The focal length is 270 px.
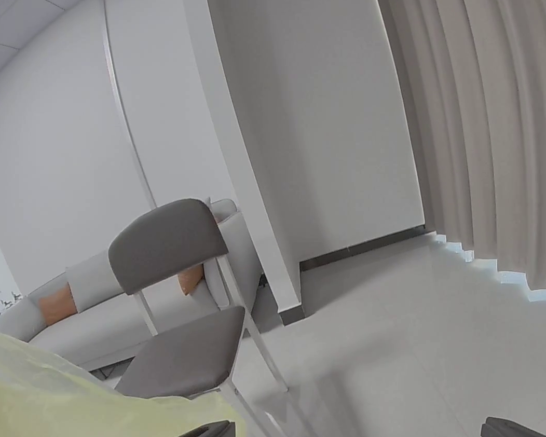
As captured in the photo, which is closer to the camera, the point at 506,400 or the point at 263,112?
the point at 506,400

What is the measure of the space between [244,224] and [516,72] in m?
1.723

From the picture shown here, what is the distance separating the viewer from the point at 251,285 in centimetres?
169.8

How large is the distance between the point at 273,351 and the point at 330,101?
1731 mm

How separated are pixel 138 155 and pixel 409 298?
2.187 m

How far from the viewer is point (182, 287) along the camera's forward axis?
1390 millimetres

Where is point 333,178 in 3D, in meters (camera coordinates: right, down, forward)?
(0.440, -0.311, 2.034)

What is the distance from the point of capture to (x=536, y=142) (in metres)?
0.739

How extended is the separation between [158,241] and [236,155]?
2.095 ft

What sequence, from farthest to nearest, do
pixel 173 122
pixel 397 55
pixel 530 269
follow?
pixel 173 122, pixel 397 55, pixel 530 269

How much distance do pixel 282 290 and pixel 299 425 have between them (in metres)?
0.757

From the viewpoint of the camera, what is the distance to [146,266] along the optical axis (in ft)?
2.843

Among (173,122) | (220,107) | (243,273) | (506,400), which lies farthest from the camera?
(173,122)

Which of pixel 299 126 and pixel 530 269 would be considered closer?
pixel 530 269

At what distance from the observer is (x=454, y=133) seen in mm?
1317

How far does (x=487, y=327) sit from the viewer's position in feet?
2.564

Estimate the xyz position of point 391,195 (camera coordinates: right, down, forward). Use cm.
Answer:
(90.6, -20.9, 201.2)

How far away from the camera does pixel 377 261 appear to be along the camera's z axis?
1850 mm

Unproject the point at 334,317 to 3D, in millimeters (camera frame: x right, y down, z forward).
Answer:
(312, 518, 1331)

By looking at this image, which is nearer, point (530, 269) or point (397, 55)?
point (530, 269)

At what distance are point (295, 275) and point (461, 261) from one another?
1.076 m

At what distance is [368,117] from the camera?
6.420 feet

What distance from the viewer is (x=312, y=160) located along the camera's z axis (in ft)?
6.666
